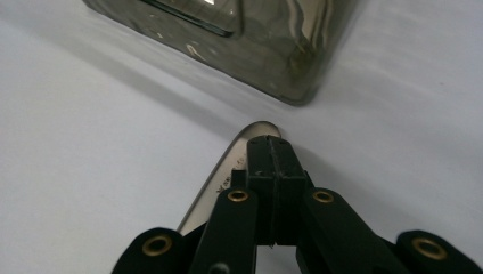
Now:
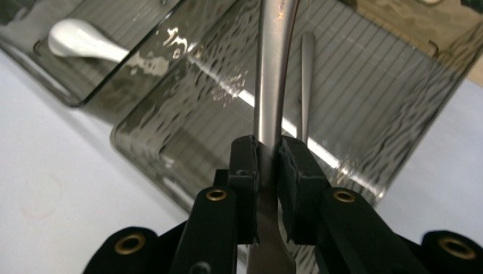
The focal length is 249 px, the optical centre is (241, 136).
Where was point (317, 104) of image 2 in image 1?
out of view
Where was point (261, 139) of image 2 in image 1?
moved
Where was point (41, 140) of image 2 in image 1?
out of view
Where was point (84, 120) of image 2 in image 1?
out of view
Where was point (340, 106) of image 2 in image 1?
out of view
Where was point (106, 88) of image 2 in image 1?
out of view
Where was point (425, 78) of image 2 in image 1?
out of view
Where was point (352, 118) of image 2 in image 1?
out of view
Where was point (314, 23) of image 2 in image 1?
out of view
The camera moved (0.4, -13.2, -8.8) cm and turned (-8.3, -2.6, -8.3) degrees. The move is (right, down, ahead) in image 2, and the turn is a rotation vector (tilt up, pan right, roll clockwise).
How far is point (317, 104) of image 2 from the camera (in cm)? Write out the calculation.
Match in image 1: out of view, so can't triangulate
Estimated depth ≈ 23.2 cm
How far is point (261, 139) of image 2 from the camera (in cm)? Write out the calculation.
Match in image 1: it moved, so can't triangulate
Estimated depth ≈ 9.4 cm
